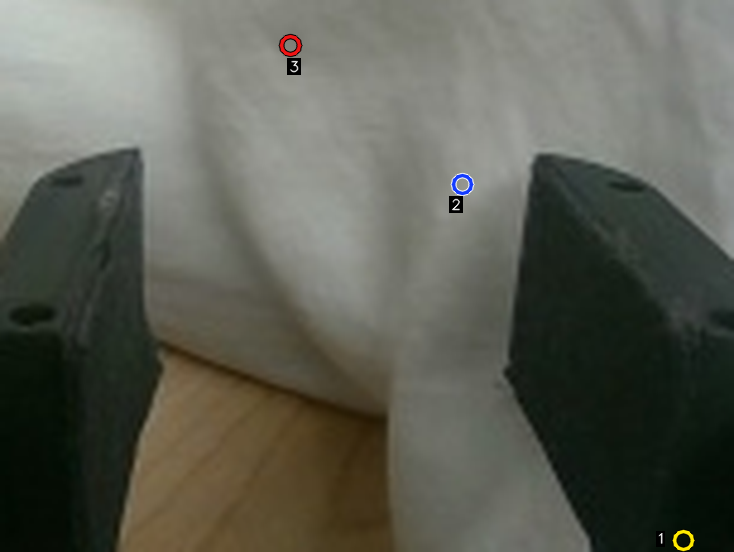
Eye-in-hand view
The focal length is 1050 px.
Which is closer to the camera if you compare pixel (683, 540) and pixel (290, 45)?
Should be pixel (683, 540).
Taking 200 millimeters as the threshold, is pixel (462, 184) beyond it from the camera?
No.
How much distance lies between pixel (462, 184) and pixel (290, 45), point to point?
The distance is about 33 millimeters.
